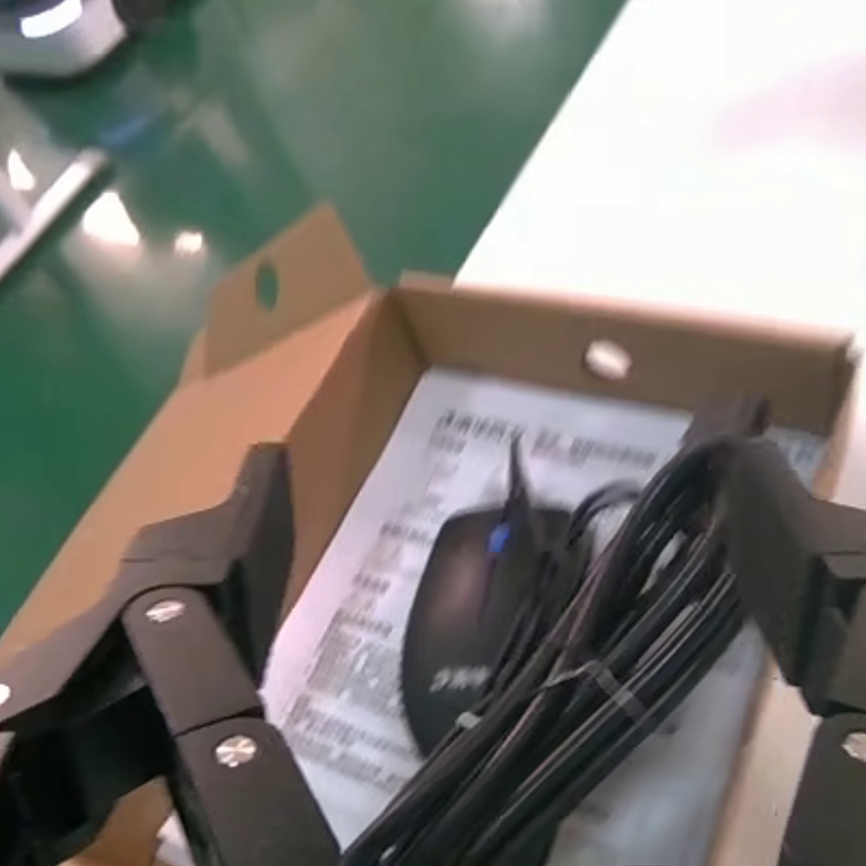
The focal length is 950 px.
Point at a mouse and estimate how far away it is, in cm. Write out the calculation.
Position in the image: (490, 548)
Opposite edges: (405, 715), (527, 490)
Span in pixels = √((527 − 405)² + (715 − 490)²) = 256 px
Actual span ≈ 8.7 cm
Distance = focal length × actual span ÷ span in pixels = 950 × 8.7 ÷ 256 = 32.3 cm
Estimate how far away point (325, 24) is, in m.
2.32
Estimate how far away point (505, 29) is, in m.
2.12
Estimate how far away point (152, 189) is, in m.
2.08
